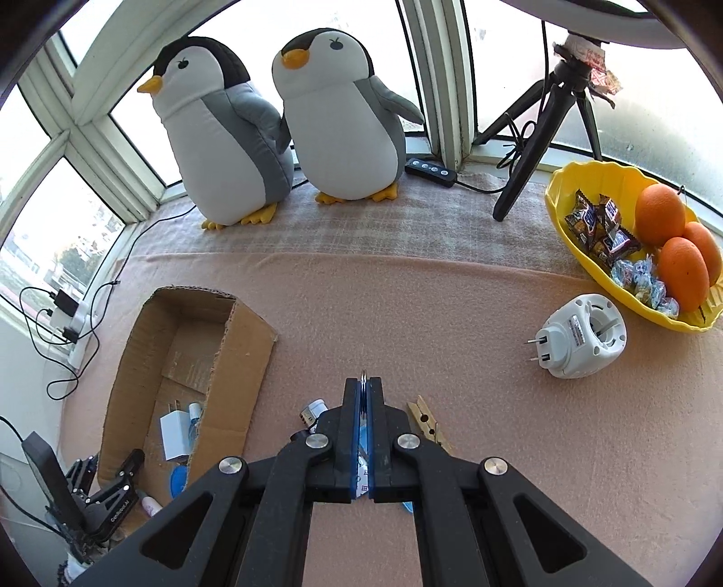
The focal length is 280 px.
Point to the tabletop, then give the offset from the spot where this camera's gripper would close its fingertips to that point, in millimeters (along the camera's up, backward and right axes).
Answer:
(407,316), offset (34, -102, 36)

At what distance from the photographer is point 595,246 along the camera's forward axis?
0.189 meters

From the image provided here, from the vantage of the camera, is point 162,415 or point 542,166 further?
point 542,166

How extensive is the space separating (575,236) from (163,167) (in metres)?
0.779

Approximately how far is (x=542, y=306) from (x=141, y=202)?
0.823 metres

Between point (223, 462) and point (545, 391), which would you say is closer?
point (223, 462)

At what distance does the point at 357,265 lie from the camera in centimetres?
26.9

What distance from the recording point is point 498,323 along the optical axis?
0.207 metres

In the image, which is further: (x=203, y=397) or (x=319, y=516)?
(x=203, y=397)

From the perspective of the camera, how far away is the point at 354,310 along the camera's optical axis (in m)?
0.247

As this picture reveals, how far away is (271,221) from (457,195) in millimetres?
239

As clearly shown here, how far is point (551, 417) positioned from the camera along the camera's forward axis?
16.1cm

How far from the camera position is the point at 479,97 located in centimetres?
24.4

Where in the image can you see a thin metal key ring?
[363,374]

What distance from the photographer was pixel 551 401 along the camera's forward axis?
0.547ft

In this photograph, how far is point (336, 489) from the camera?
64 millimetres

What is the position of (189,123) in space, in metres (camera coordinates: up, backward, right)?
(0.229, -0.227, -0.209)

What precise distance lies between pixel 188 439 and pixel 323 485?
221mm

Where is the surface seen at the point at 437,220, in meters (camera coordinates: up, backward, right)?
(0.098, -0.274, 0.078)

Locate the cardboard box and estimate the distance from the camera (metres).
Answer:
(253, 361), 0.217 metres
